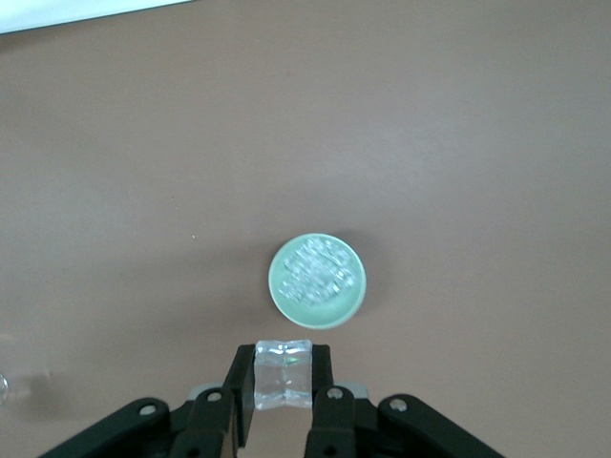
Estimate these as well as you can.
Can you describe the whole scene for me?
A small pale green bowl filled with clear pieces sits on a plain grey-beige surface. Black gripper fingers reach in from the bottom edge, with a clear, ice-like block between them. Part of another clear object shows at the left edge, and there is a bright pale strip in the top left corner.
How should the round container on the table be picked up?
Grip it gently by the rim and keep it level so nothing inside spills out.
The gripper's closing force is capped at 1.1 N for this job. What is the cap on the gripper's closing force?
1.1 N
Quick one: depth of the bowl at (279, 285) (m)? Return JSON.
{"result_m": 0.536}
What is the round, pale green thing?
A small bowl
